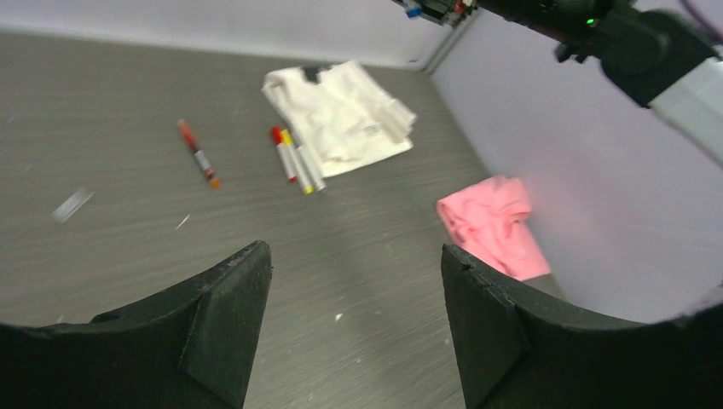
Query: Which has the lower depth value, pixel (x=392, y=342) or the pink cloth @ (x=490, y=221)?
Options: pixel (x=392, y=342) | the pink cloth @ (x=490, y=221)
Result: pixel (x=392, y=342)
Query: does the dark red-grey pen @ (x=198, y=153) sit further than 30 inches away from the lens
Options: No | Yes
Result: No
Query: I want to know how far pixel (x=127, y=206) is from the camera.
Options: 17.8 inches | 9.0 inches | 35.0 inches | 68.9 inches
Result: 17.8 inches
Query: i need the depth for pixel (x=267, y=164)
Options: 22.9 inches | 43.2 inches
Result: 22.9 inches
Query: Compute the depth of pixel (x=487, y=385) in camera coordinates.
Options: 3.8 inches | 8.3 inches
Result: 3.8 inches
